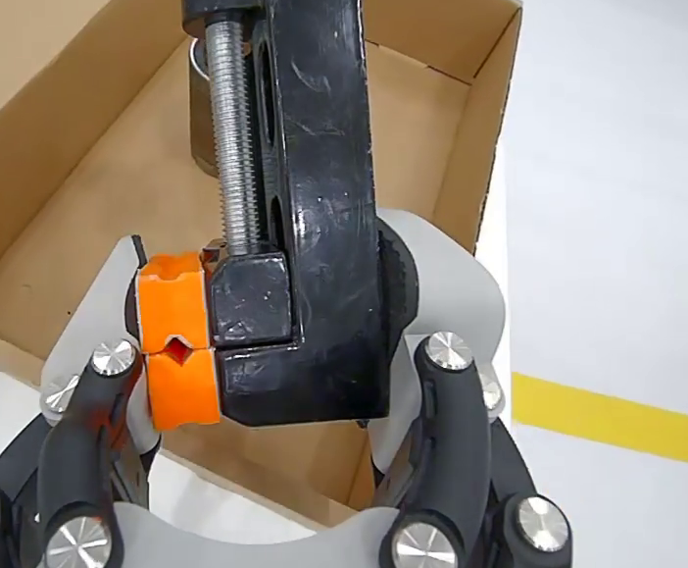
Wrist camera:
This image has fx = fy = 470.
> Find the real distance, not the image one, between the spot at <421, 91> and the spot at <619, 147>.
43.7 inches.
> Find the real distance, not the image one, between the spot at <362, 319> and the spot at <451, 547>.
1.8 inches.
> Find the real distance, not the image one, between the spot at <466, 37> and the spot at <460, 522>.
12.6 inches.
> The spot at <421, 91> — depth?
12.9 inches.
